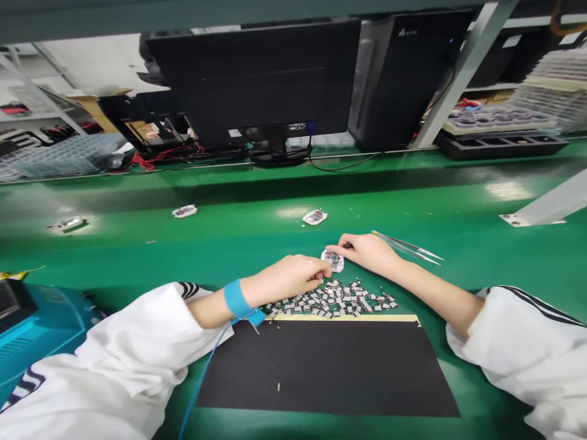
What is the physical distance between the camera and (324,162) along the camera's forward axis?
653 millimetres

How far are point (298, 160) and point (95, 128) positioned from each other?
8.696 ft

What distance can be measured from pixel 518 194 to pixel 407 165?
0.996ft

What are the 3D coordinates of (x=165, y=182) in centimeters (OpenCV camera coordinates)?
(-48.0, -18.8, 72.9)

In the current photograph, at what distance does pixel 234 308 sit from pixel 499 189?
0.655 meters

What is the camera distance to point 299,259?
24.8cm

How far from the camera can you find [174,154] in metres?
0.640

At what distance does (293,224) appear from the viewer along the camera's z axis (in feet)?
1.310

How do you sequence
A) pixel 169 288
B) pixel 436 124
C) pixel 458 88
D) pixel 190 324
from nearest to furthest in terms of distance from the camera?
pixel 190 324 → pixel 169 288 → pixel 458 88 → pixel 436 124

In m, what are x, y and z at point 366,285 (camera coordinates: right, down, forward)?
(0.110, 0.130, 0.280)

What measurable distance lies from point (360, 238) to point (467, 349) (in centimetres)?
18.7

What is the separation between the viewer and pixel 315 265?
0.241 m

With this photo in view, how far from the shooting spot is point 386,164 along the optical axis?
2.063 feet

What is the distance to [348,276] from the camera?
0.959 feet

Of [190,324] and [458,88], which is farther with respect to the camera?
[458,88]

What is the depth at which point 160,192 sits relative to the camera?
2.457 ft

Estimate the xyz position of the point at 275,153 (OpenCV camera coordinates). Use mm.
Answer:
(-56, -284, 624)

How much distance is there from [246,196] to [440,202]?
650mm

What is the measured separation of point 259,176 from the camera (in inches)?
26.78

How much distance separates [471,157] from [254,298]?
0.759m

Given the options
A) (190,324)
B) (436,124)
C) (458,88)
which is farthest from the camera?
(436,124)

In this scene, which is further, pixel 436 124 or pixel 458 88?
pixel 436 124
